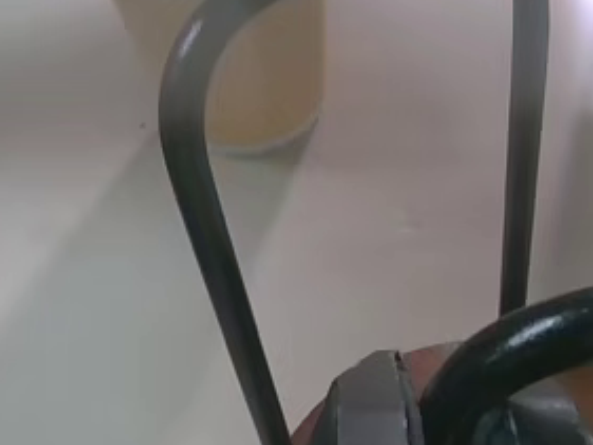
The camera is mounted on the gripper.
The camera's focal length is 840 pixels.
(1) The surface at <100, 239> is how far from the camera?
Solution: 27.8 centimeters
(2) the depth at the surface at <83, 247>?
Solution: 27.6 centimeters
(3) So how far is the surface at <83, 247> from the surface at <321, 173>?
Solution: 8.2 centimeters
